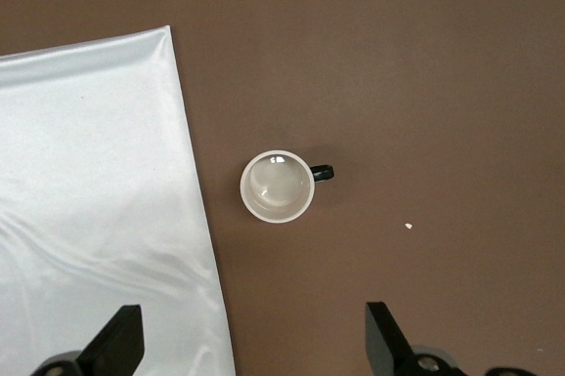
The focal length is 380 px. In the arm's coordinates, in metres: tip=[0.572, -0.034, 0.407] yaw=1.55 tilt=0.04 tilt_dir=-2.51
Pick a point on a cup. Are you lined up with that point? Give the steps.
Cup: pixel (279, 182)
Spot straight below the gripper: (276, 188)
Offset right in the image ~ 0.004 m
Offset up in the image ~ 0.009 m
Image right, in the arm's axes = (cos(yaw), sin(yaw)) = (cos(1.55), sin(1.55)) = (0.021, 1.000)
Image up, in the arm's axes = (-sin(yaw), cos(yaw)) = (-1.000, 0.021)
Move = offset right * image right + offset up * image up = 0.004 * (0.021, 1.000) + 0.009 * (-1.000, 0.021) = (-0.009, 0.004) m
Target = tip + move = (0.572, -0.034) + (-0.009, 0.004) = (0.563, -0.030) m
Distance to move = sqrt((-0.009)**2 + 0.004**2) = 0.010 m
Lined up (within 0.02 m)? 0.010 < 0.02, so yes
